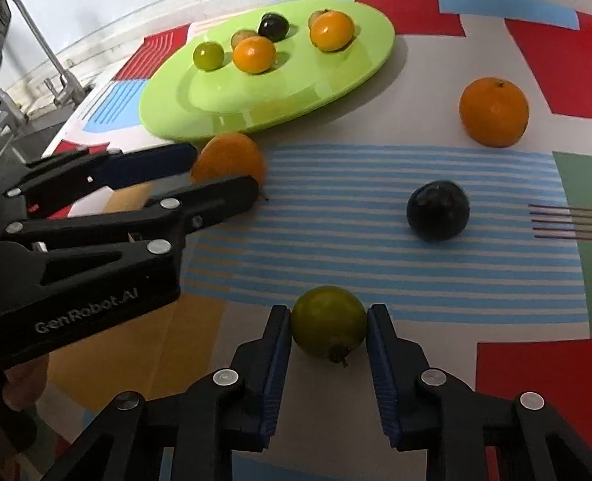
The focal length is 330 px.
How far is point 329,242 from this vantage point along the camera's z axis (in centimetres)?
15.6

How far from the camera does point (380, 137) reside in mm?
182

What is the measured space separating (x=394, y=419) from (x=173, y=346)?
11.4 cm

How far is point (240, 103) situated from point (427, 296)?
0.183 m

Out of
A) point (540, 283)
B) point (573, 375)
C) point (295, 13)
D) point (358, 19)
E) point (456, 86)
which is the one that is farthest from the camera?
point (295, 13)

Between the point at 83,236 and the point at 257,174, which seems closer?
the point at 83,236

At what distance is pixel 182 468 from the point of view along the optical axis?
0.051m

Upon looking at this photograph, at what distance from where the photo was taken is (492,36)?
8.46 inches

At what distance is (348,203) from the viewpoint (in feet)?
0.539

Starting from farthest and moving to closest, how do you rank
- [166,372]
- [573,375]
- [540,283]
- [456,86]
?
1. [456,86]
2. [166,372]
3. [540,283]
4. [573,375]

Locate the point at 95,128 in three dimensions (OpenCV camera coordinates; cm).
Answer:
(-21.3, -11.3, 28.9)

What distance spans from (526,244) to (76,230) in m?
0.182

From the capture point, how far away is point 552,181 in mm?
137

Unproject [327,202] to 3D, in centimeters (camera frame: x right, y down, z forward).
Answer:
(1.6, -1.9, 16.7)

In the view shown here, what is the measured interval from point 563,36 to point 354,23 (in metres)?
0.206

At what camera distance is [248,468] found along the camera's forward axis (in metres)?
0.112

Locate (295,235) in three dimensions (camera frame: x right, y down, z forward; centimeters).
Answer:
(0.0, -0.2, 16.3)

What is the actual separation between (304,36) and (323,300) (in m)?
0.252

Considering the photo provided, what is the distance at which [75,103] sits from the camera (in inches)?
15.52

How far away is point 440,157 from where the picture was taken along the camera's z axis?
0.164 metres

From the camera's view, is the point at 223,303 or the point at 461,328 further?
the point at 223,303

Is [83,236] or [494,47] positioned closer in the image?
[83,236]

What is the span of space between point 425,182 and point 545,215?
0.065m
